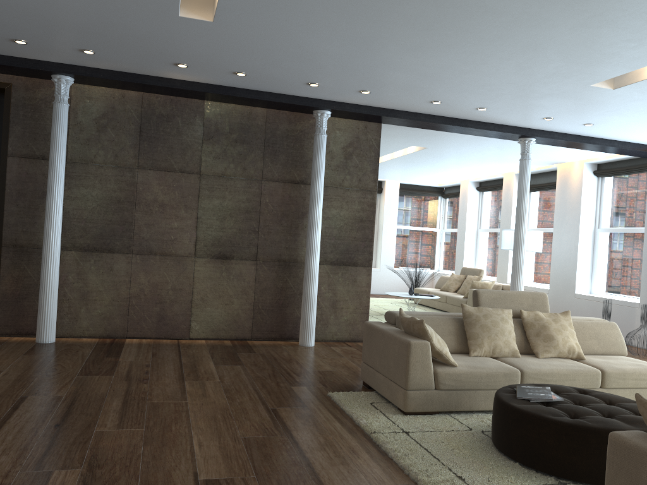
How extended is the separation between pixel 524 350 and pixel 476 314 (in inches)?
23.2

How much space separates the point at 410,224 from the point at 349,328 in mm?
8392

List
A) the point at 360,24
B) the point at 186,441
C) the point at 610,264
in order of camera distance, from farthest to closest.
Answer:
the point at 610,264 → the point at 360,24 → the point at 186,441

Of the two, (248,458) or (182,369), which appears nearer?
(248,458)

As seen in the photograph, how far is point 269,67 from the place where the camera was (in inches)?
221

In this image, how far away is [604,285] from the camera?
382 inches

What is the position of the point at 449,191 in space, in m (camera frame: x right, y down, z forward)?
(3.41, -1.37, 15.14)

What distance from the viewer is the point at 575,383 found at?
4.63 metres

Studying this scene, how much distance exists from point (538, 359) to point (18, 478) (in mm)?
3993

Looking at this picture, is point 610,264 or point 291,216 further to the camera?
point 610,264

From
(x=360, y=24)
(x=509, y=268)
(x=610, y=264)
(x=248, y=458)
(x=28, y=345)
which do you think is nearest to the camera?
(x=248, y=458)

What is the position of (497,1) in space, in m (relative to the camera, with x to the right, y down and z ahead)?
(1.18, -1.63, 3.80)

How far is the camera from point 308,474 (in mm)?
3106

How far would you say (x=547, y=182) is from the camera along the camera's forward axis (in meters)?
11.3

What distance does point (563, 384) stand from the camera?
4598 mm

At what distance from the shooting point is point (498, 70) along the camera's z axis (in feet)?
17.1

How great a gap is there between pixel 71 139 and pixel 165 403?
363 cm

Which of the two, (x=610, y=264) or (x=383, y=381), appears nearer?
(x=383, y=381)

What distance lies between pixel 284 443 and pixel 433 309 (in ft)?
28.6

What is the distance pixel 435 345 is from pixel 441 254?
11373mm

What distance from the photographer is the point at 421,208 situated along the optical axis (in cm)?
1539

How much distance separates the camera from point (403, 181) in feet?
48.7

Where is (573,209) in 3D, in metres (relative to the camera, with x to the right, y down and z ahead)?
(4.50, -0.59, 10.09)
